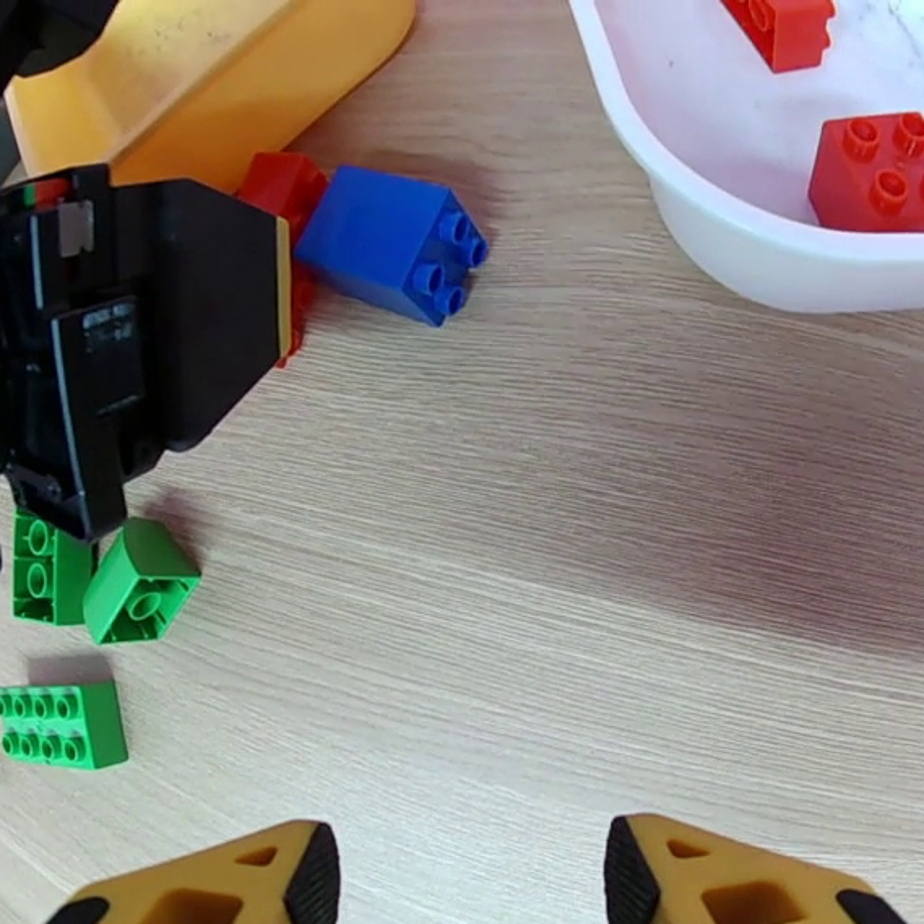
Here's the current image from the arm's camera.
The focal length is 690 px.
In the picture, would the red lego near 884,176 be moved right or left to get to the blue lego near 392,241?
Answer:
left
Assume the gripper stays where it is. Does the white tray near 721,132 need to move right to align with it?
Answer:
No
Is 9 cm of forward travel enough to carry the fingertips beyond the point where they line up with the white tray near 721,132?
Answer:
No
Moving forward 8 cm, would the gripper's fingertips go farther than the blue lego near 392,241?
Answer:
No
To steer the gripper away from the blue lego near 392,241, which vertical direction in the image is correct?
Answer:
down
